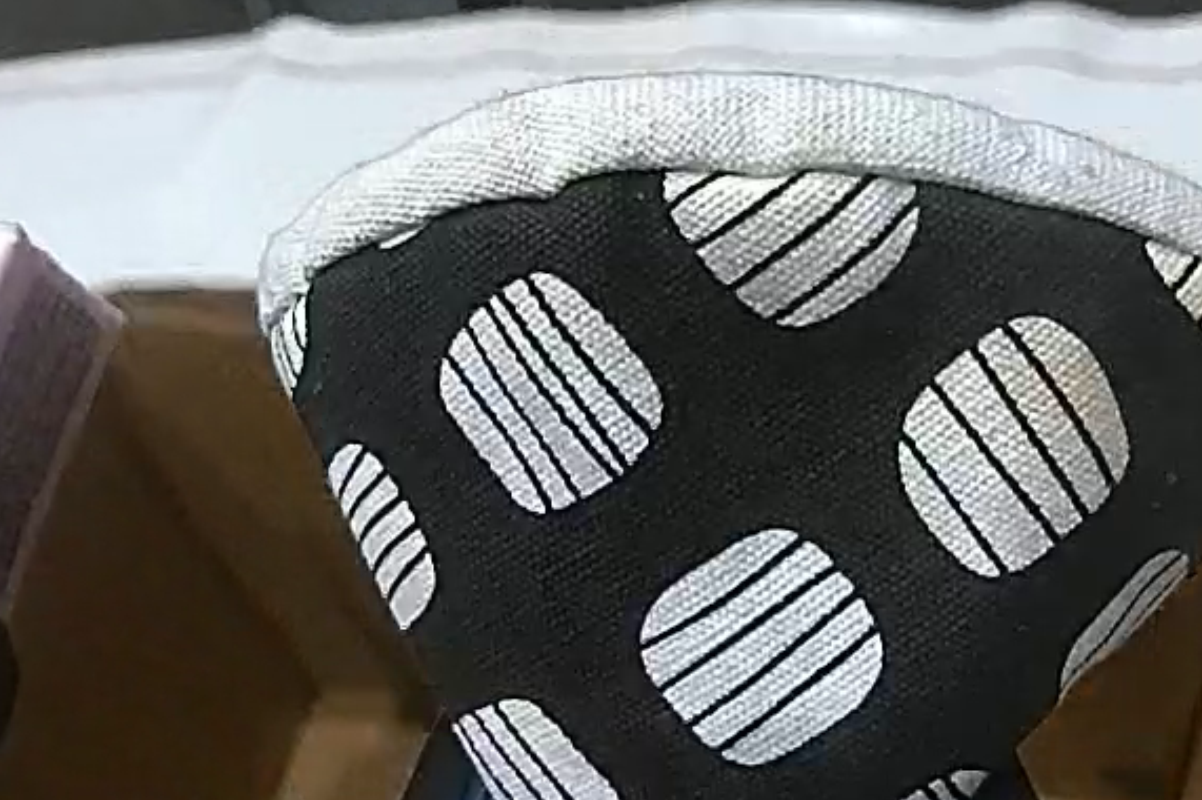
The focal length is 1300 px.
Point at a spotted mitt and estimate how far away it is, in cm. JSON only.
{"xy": [756, 434], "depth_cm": 9.6}
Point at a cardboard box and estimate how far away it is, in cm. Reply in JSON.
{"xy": [219, 718], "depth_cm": 29.2}
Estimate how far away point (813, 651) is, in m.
0.10
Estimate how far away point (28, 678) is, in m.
0.23
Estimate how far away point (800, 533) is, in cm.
9.7
